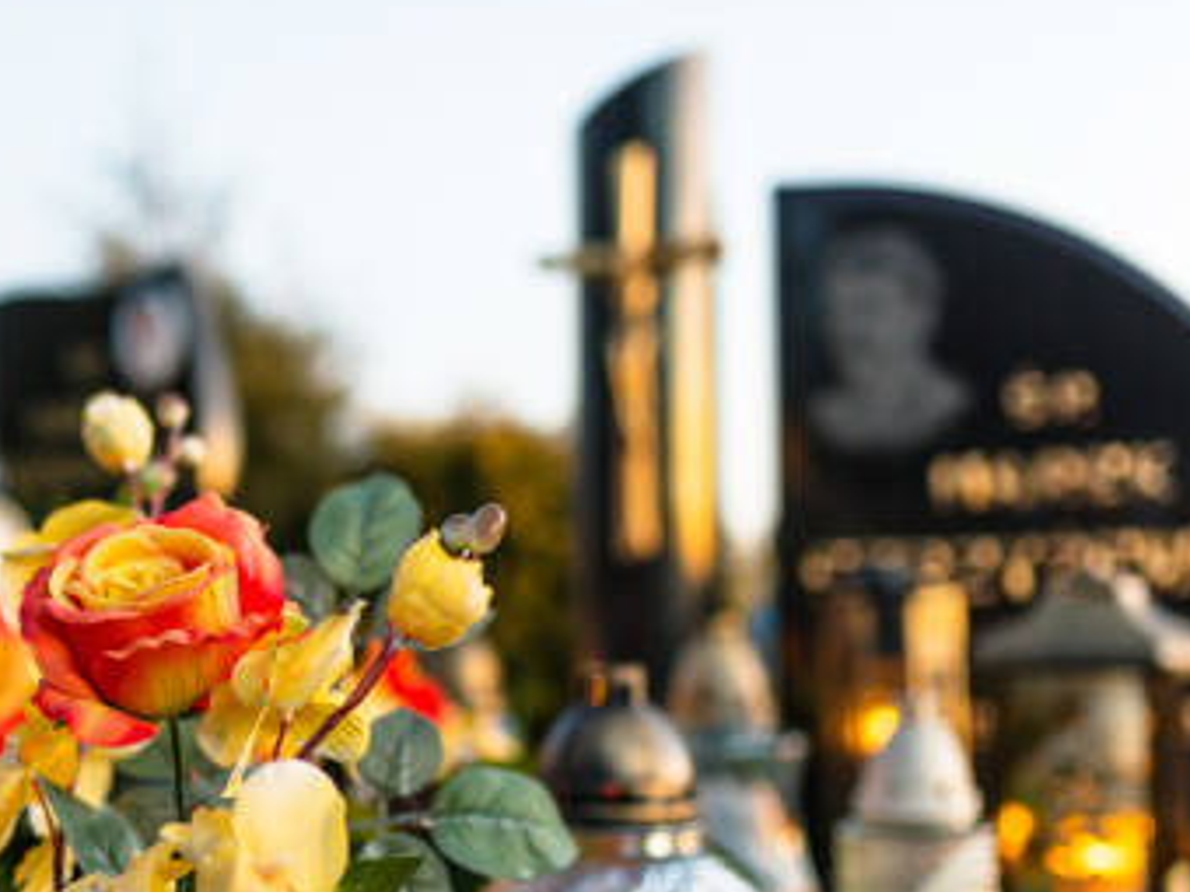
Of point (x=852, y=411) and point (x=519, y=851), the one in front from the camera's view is point (x=519, y=851).
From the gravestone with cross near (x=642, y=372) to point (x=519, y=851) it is 6.2 ft.
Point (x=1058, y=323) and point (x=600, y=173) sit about 1.7 ft from each other.
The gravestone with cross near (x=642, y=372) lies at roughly 9.8 ft from the camera.
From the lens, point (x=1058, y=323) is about 9.0 ft away.
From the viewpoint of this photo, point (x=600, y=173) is 9.8 ft away.
